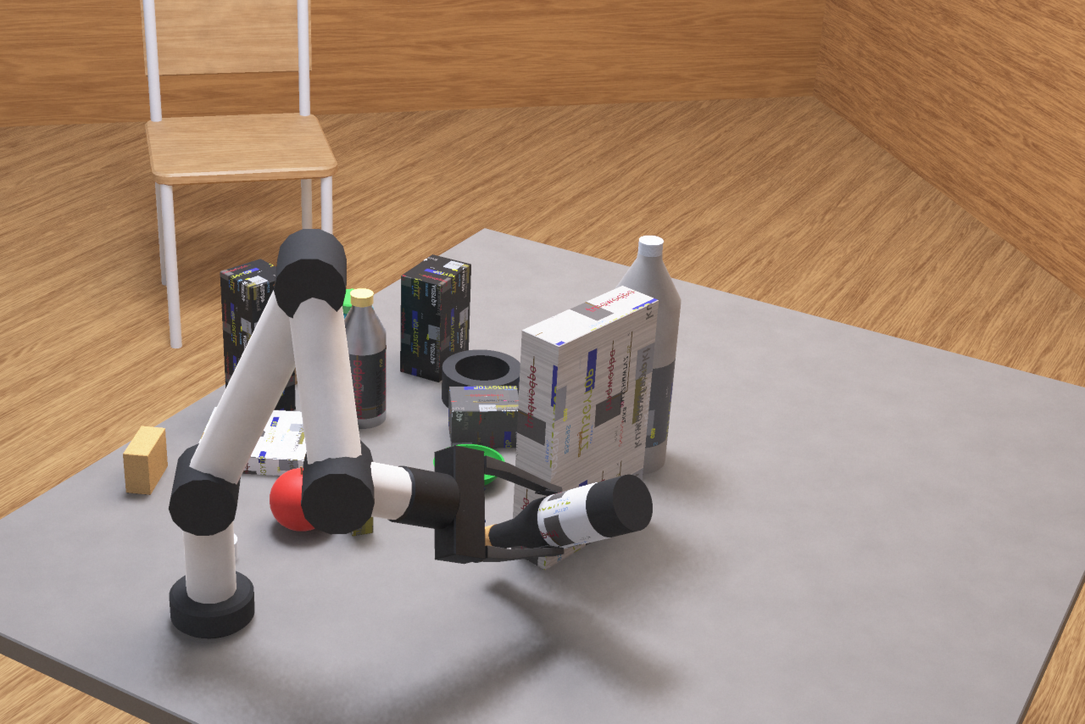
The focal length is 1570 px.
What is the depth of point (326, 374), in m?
1.513
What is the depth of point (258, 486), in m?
1.964
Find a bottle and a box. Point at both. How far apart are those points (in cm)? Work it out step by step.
Bottle: pixel (577, 515), depth ≈ 165.1 cm
Box: pixel (434, 315), depth ≈ 218.7 cm
Gap in the image plane ≈ 29.4 cm
Depth gap = 218.7 − 165.1 = 53.6 cm
Distance = √(gap in the image plane² + depth gap²) = √(29.4² + 53.6²) = 61.1 cm
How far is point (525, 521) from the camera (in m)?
1.708
